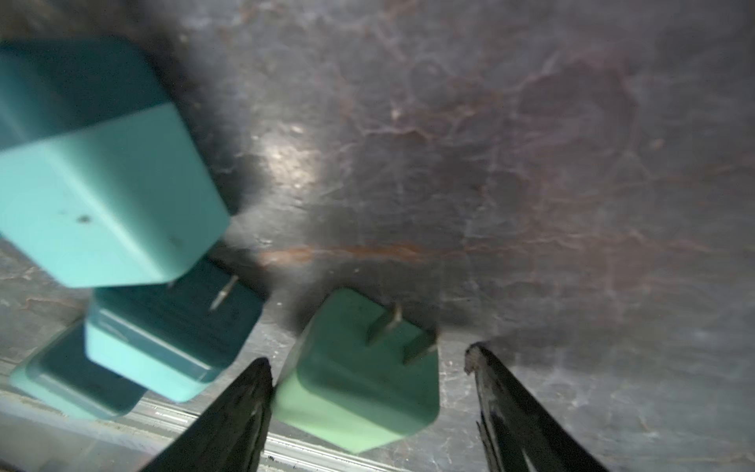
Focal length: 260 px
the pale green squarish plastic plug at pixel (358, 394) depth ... 7.8 centimeters
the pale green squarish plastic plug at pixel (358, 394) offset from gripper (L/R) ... left 0.5 centimeters
